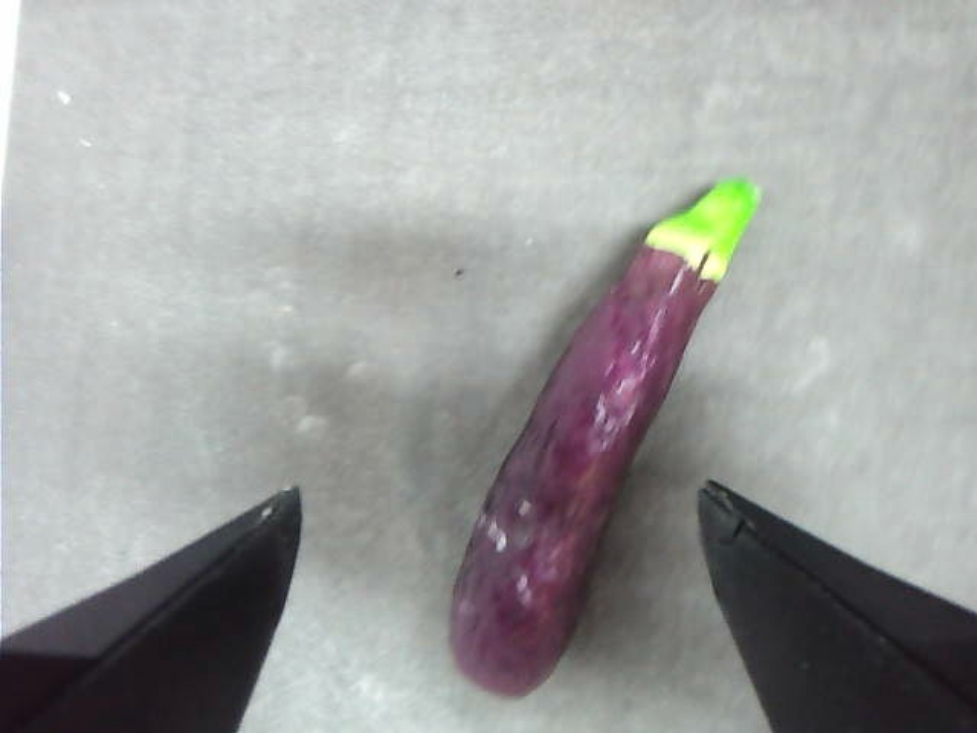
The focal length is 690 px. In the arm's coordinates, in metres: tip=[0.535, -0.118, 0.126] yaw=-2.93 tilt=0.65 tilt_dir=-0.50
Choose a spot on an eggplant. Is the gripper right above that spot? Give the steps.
Eggplant: at (516, 603)
Spot straight below the gripper: (663, 463)
Gap right in the picture ≈ -0.033 m
Gap up in the picture ≈ -0.040 m
Picture right, in the arm's axes = (cos(yaw), sin(yaw)) = (cos(-2.93), sin(-2.93)) = (-0.978, -0.210)
Picture up, in the arm's axes = (-sin(yaw), cos(yaw)) = (0.210, -0.978)
Move = gap right × picture right + gap up × picture up = -0.033 × (-0.978, -0.210) + (-0.040) × (0.210, -0.978) = (0.024, 0.046) m
Target = tip + move = (0.535, -0.118) + (0.024, 0.046) = (0.559, -0.072) m
Distance to move = √(0.024² + 0.046²) = 0.052 m
Lined up (within 0.02 m)? 0.052 ≥ 0.02, so no
